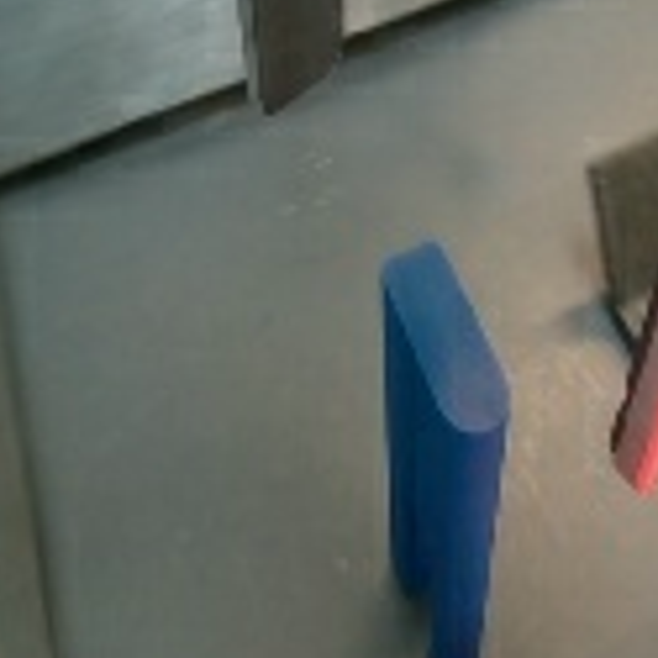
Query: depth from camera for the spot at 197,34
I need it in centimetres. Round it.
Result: 36 centimetres
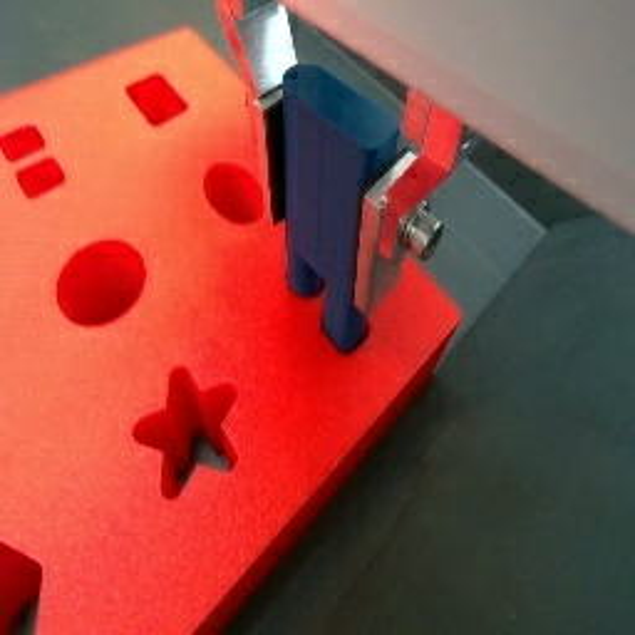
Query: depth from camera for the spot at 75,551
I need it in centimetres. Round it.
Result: 12 centimetres
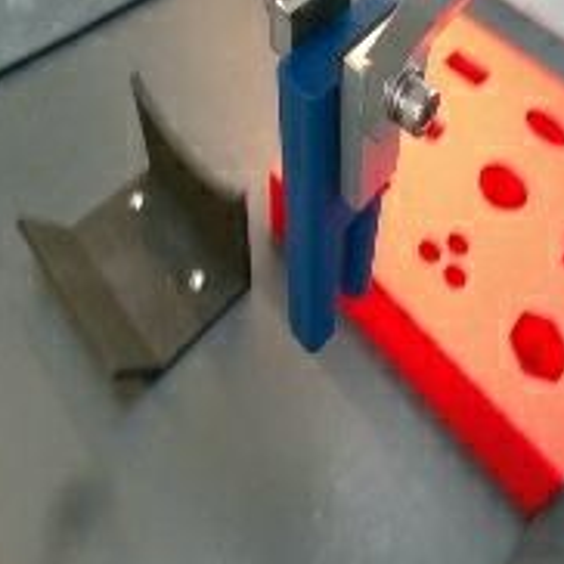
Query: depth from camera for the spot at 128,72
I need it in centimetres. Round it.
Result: 46 centimetres
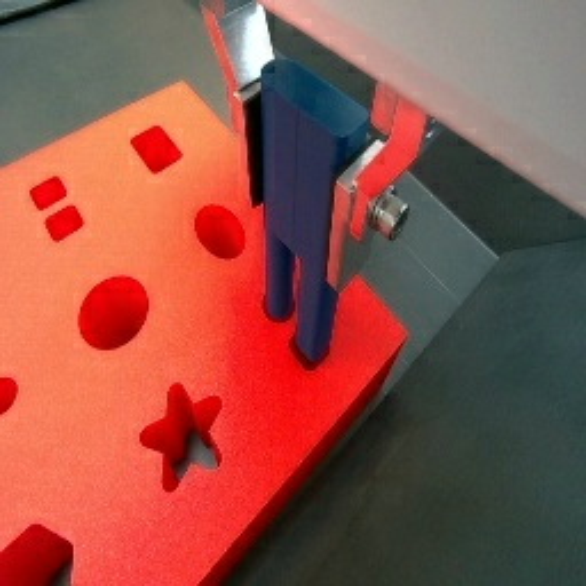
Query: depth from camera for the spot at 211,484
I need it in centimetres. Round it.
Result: 15 centimetres
